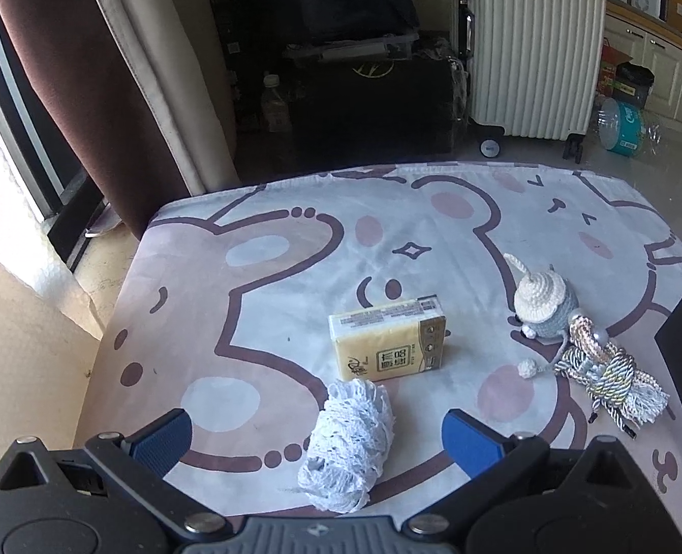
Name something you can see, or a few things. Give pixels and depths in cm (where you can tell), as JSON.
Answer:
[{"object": "yellow tissue pack", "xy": [388, 343], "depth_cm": 23.4}, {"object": "knotted silver cord tassel", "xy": [615, 386]}, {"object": "cartoon-print cloth", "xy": [298, 269], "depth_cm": 35.2}]

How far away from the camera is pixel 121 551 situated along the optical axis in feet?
0.136

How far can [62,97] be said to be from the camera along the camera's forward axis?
0.273 metres

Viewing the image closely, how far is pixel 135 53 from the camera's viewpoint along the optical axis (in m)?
0.290

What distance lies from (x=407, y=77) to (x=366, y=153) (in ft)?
0.608

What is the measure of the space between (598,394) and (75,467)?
0.302m

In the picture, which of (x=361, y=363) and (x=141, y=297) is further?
(x=141, y=297)

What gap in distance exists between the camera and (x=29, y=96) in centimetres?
34.8

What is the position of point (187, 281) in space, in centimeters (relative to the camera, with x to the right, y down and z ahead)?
(-15.2, 0.2, 35.6)

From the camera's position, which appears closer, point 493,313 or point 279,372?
point 279,372

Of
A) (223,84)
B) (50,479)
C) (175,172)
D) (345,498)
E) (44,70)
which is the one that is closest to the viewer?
(50,479)

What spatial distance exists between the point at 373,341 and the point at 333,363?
0.056m

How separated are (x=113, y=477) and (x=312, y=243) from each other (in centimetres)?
32.4

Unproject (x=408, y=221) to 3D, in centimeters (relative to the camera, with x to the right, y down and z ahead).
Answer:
(7.1, -5.9, 39.3)

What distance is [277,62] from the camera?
709mm

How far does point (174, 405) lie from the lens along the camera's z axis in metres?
0.260

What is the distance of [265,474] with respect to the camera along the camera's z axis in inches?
8.59

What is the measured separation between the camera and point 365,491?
0.604 ft
